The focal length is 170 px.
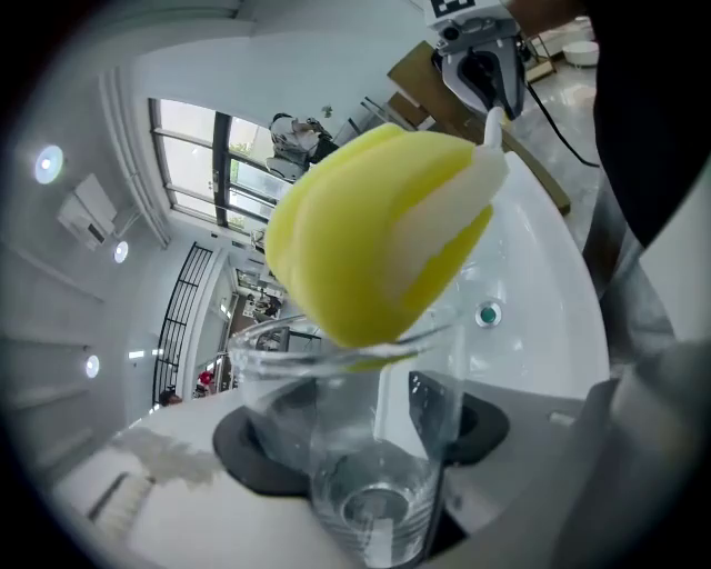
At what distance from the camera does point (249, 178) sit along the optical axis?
2.63m

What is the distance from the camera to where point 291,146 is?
43.06 inches

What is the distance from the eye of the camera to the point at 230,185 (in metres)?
2.68

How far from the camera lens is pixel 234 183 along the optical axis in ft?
8.82

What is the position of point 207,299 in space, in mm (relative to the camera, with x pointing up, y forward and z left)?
(-276, 3923, 4520)

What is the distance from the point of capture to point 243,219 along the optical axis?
3.66 meters

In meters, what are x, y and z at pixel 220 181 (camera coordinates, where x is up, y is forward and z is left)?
(2.252, 2.497, 2.892)

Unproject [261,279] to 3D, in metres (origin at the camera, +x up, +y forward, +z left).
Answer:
(0.383, 5.494, 3.541)

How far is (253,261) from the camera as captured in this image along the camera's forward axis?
5.01 metres

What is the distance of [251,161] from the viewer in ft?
7.40

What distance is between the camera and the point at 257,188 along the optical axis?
2.88 m

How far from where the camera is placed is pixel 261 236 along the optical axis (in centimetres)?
373.8
